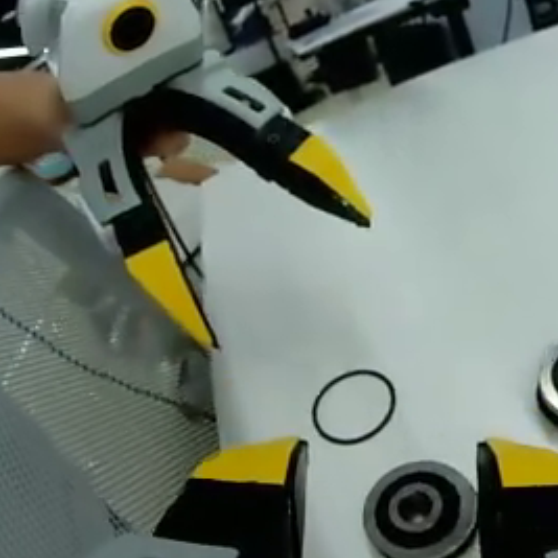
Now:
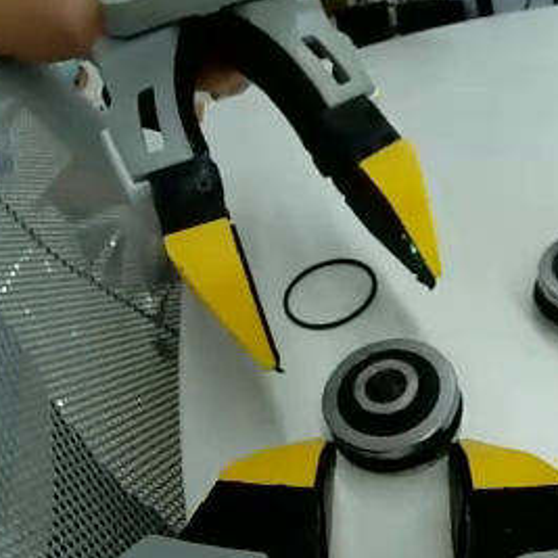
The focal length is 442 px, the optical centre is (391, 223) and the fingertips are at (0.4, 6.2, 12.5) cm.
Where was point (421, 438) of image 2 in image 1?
[447, 551]
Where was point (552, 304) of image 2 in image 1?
[554, 412]
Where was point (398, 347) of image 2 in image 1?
[421, 470]
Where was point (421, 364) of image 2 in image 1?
[442, 485]
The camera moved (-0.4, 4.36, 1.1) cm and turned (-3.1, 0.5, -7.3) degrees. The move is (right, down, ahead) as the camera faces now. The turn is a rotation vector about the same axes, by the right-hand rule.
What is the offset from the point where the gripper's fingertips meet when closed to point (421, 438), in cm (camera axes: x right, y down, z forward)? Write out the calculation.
In image 1: (447, 551)
Lens distortion: too large to triangulate
Estimated depth ≈ 11.0 cm
Right of the camera ≈ 0.8 cm
Down from the camera ≈ 5.9 cm
Offset = (right, down, depth) - fingertips = (0.8, 5.9, 11.0) - (0.4, 6.2, 12.5) = (0.4, -0.3, -1.5) cm
Between the fingers? yes
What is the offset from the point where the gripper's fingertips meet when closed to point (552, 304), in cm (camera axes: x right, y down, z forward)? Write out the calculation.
In image 1: (554, 412)
Lens distortion: too large to triangulate
Estimated depth ≈ 15.1 cm
Right of the camera ≈ 5.8 cm
Down from the camera ≈ 2.9 cm
Offset = (right, down, depth) - fingertips = (5.8, 2.9, 15.1) - (0.4, 6.2, 12.5) = (5.4, -3.3, 2.6) cm
Between the fingers? no
